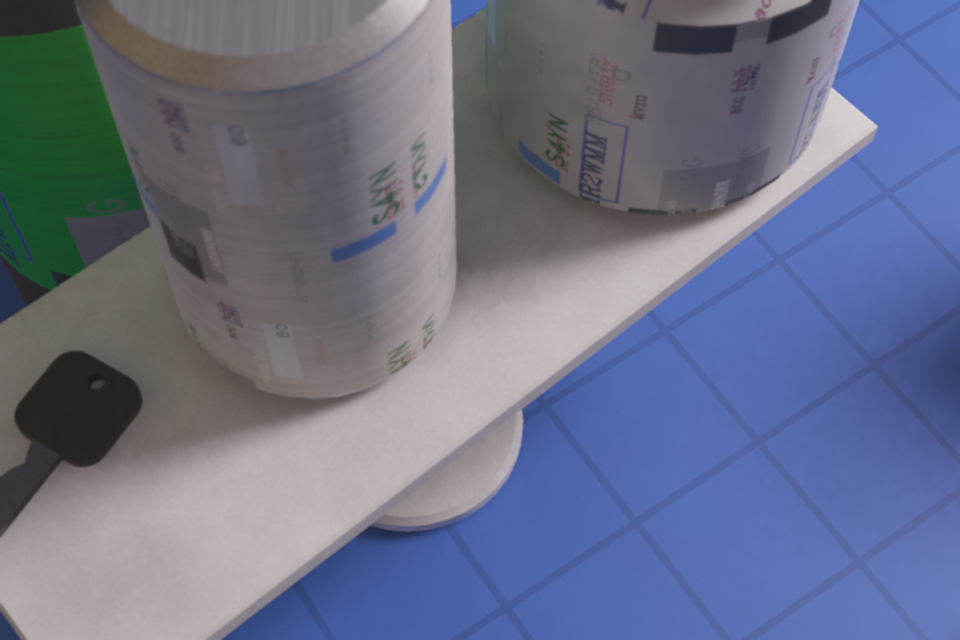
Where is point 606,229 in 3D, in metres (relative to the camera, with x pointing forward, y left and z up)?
(0.382, -0.031, 0.022)

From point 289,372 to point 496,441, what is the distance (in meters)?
0.118

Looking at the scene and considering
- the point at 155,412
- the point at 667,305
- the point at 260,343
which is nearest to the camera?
the point at 260,343

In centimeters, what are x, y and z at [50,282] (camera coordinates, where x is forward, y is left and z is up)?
(43.3, 11.9, 1.0)

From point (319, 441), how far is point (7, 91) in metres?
0.106

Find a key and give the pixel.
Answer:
[67, 424]

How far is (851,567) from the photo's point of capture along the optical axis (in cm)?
44.0

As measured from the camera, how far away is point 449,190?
0.328 m

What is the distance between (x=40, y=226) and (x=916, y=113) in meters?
0.285

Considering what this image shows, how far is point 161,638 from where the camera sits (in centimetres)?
33.2

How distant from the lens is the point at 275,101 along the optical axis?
258 mm

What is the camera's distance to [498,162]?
39.2cm

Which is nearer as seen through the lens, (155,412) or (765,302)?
(155,412)

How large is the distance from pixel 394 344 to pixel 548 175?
64mm

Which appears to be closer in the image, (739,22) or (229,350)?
(739,22)

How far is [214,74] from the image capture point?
0.837 ft

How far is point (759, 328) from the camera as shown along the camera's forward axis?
478 millimetres

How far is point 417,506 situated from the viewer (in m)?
0.441
